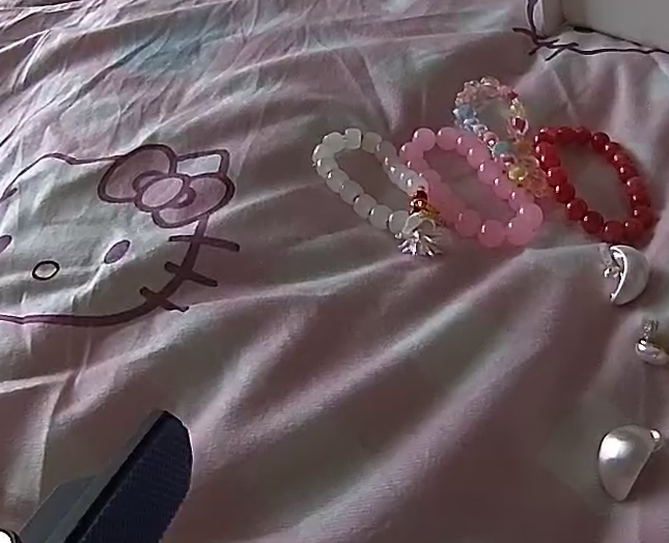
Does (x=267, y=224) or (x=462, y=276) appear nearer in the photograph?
(x=462, y=276)

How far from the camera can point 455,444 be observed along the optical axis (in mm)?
198

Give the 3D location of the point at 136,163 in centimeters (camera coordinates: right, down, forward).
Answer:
(-10.7, -5.6, 32.7)

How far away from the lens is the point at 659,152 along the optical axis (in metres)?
0.279

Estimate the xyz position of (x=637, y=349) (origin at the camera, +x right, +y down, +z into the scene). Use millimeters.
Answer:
(110, 30, 214)

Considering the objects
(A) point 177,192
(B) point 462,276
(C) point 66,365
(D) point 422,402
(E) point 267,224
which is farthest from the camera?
(A) point 177,192

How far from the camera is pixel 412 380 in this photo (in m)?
0.217

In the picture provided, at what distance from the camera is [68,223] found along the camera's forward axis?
297 millimetres

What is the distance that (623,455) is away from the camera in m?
0.184

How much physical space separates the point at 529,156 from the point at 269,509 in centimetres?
20.6

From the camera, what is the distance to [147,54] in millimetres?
426

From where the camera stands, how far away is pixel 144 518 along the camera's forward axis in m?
0.099

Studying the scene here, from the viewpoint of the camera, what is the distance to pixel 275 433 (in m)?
0.204

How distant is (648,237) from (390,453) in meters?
0.150

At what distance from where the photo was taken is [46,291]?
263 millimetres

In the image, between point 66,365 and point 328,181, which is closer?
point 66,365

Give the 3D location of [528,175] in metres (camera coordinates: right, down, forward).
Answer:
(0.090, -0.045, 0.287)

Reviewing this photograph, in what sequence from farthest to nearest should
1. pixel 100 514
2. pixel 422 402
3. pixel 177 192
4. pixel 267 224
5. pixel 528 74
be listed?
1. pixel 528 74
2. pixel 177 192
3. pixel 267 224
4. pixel 422 402
5. pixel 100 514

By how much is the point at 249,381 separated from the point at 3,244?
163 millimetres

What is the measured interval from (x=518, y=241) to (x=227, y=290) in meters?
0.125

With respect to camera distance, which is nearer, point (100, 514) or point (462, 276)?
point (100, 514)

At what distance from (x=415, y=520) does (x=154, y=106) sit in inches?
11.53

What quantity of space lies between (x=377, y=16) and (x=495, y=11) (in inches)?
3.14
